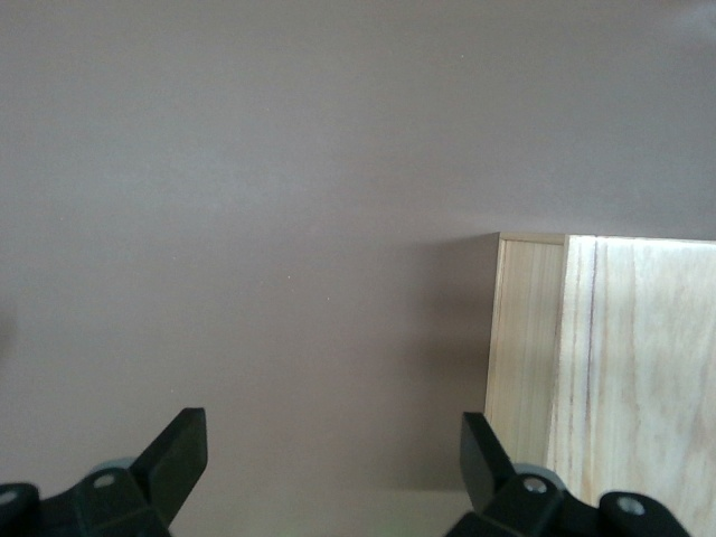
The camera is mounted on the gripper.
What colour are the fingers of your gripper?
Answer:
Your gripper's fingers are black.
In this image, is the surface at column 398, row 421 over 100 centimeters away from the camera?
Answer:
no
How far is the box at column 610, row 369 from me, looking through this camera? Report lengths in centimetres. Just the number.
Answer:
44.4
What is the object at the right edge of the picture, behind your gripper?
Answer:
A wooden box or block
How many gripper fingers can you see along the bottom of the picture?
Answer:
Two
